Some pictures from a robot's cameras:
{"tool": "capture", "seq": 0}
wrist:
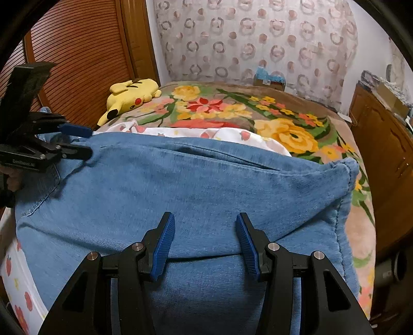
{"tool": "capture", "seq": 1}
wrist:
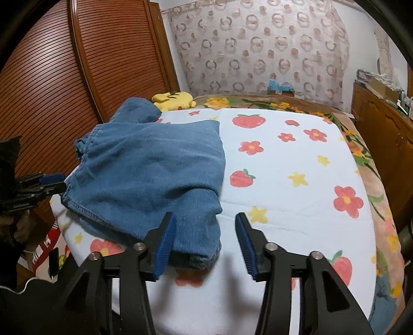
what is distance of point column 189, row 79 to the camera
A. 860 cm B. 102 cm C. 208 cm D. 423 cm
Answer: C. 208 cm
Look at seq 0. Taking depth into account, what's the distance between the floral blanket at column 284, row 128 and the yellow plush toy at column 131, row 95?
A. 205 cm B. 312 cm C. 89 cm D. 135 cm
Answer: C. 89 cm
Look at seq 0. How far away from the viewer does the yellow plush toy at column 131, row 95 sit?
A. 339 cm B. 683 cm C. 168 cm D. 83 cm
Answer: D. 83 cm
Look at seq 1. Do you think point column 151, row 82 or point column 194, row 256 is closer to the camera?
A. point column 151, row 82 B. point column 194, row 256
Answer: B. point column 194, row 256
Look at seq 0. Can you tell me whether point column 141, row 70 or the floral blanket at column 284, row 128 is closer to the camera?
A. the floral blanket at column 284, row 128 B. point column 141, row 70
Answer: A. the floral blanket at column 284, row 128
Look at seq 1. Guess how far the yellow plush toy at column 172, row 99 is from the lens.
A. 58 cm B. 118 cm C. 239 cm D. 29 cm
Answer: B. 118 cm
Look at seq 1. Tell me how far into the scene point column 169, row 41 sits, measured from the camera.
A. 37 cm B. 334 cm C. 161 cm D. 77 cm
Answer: C. 161 cm
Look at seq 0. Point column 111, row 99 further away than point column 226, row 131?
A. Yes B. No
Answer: A. Yes
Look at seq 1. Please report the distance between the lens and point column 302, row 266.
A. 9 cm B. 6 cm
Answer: B. 6 cm
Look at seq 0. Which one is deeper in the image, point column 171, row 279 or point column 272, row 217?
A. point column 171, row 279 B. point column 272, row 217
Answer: B. point column 272, row 217
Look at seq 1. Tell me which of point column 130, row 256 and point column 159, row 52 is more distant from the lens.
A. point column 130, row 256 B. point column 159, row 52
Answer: B. point column 159, row 52
